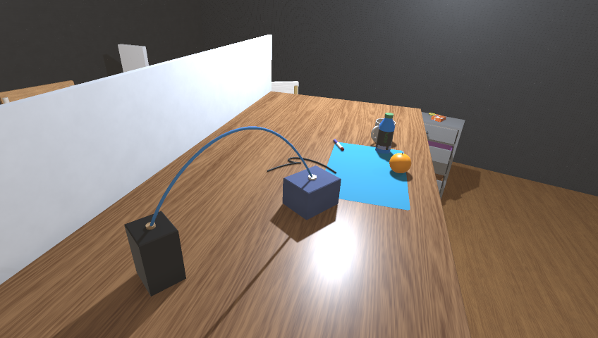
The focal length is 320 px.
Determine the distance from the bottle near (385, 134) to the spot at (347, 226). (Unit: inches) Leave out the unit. 19.3
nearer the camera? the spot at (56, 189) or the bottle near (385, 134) spot at (56, 189)
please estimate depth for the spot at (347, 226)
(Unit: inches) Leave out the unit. 32.1
